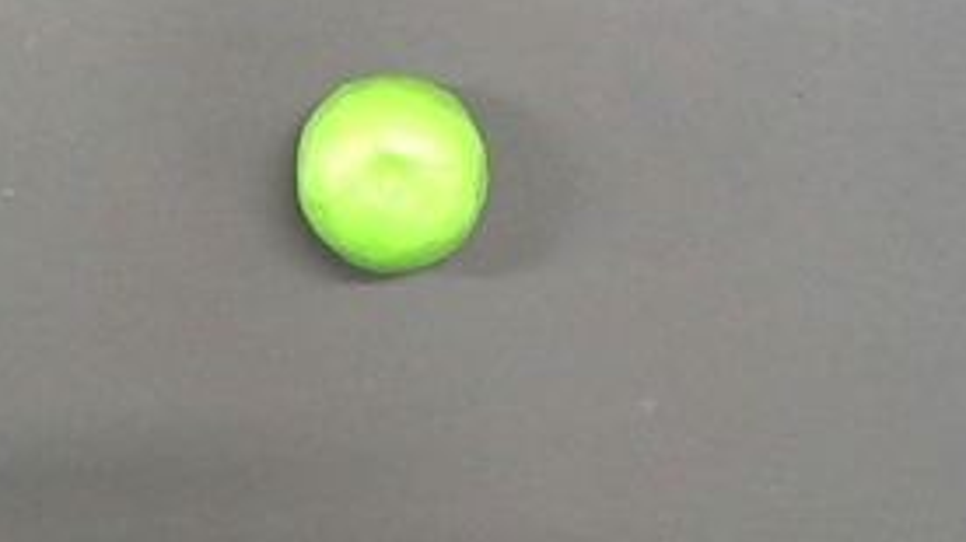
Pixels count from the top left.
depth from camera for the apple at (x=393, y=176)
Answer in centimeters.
Roughly 51.3 cm.
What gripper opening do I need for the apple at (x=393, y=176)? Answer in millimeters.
75 mm
